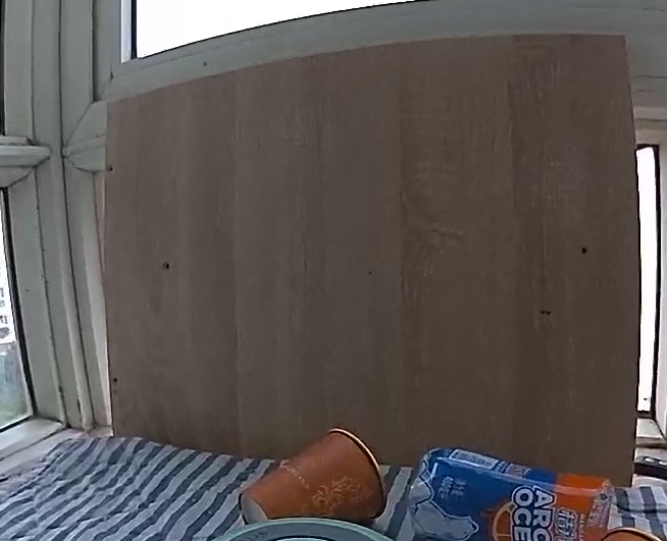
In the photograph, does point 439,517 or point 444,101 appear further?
point 444,101

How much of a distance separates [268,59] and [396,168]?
0.205 m

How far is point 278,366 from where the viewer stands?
1.981 ft

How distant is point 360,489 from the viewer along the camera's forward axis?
403 mm

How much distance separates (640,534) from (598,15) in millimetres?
482

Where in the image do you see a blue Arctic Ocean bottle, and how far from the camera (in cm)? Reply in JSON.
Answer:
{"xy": [509, 517], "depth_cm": 34.3}

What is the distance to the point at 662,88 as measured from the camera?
0.517 meters

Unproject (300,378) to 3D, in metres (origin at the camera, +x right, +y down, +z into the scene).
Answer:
(-0.032, 0.103, 0.596)

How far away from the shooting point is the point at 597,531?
31.6cm

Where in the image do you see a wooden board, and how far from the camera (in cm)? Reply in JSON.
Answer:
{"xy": [369, 246], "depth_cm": 57.8}

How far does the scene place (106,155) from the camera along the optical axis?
0.693 m

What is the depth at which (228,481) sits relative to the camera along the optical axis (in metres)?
0.519

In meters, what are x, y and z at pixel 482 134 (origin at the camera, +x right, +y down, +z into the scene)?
(0.130, -0.126, 0.546)

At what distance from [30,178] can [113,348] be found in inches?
10.19

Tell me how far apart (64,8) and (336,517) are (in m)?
0.720

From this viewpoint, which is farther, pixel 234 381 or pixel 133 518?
pixel 234 381

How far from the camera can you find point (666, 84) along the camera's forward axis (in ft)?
1.692

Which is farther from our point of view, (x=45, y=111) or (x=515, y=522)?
(x=45, y=111)

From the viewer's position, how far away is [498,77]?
543mm
